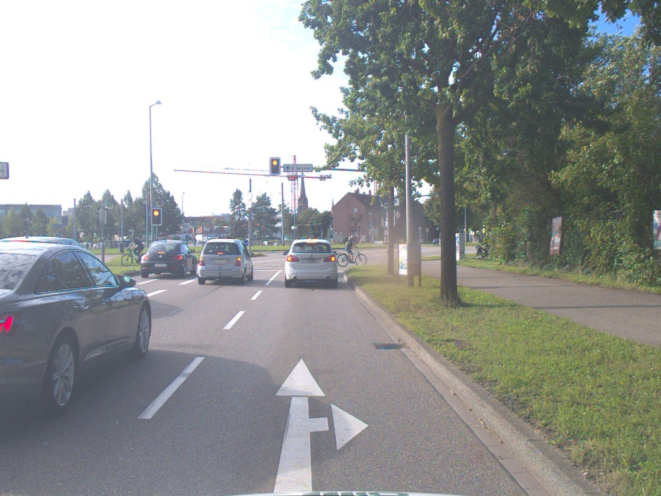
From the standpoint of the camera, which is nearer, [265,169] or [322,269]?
[322,269]

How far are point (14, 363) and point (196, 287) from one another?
701 inches

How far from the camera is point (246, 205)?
180ft

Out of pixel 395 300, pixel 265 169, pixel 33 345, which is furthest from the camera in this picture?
pixel 265 169

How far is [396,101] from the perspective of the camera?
14963 mm

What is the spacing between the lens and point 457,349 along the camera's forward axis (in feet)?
28.5

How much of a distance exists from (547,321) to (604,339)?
6.55 ft

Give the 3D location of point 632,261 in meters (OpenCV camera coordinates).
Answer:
(7.29, 0.32, 16.21)

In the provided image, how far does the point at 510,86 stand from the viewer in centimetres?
1105

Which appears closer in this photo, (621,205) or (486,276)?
(621,205)

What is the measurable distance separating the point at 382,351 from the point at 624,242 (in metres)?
10.1

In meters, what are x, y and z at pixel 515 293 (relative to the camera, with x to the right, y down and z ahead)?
(4.54, 1.07, 16.46)

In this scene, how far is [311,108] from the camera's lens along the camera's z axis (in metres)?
22.7

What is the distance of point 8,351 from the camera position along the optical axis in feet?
16.0

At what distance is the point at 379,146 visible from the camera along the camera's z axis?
941 inches

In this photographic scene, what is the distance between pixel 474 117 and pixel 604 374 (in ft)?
27.4

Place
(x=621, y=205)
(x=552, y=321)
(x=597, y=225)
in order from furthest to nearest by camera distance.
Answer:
(x=597, y=225) > (x=621, y=205) > (x=552, y=321)

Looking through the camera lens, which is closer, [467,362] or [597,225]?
[467,362]

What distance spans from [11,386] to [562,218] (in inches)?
775

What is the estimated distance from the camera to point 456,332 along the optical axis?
1041 centimetres

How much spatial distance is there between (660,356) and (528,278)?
12989 millimetres

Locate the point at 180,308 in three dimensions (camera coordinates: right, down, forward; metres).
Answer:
(-3.49, 1.33, 15.49)

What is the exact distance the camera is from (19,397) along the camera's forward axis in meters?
4.84
